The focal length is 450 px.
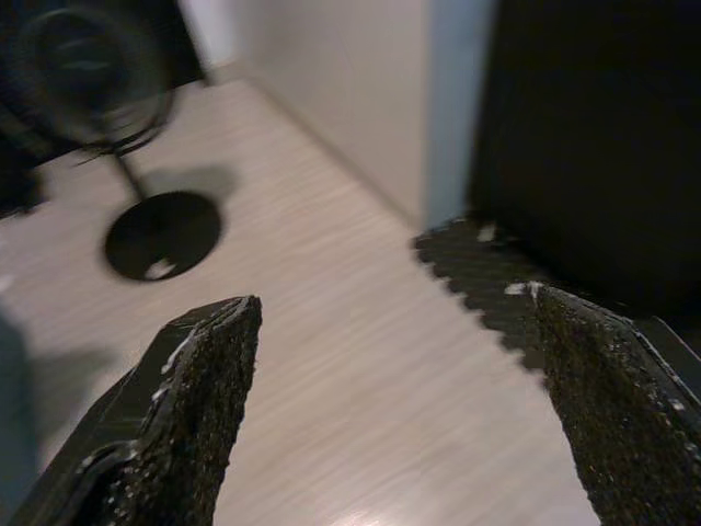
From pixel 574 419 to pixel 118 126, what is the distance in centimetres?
100.6

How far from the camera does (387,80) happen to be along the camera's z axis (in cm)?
88.7

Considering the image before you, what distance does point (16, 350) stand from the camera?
0.898 metres

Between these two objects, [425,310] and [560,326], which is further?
[425,310]

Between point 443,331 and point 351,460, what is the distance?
30.7 centimetres

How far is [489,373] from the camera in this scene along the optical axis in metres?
0.854

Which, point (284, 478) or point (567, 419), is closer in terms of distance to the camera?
point (567, 419)

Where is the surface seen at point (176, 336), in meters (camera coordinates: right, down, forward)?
(-0.031, 0.013, 0.079)

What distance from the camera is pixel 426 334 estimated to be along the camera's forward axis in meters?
0.916

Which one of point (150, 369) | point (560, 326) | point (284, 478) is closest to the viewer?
point (150, 369)

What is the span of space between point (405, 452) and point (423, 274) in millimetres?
380

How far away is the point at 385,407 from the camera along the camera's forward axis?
0.843m

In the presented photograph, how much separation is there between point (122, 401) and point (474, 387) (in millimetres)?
848

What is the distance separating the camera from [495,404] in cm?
82.1

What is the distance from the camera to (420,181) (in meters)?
0.963

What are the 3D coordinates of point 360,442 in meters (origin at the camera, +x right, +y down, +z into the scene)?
(0.010, 0.327, 0.813)

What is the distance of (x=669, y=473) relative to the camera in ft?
0.197

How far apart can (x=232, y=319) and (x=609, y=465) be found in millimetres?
72

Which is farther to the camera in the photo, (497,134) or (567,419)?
(497,134)

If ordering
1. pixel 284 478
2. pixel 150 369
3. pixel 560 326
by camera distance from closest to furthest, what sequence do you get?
pixel 150 369 → pixel 560 326 → pixel 284 478

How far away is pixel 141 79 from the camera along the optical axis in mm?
876

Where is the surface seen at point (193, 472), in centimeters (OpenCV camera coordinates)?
(-2.5, 3.3, 6.9)

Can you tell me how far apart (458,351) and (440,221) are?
33.6cm
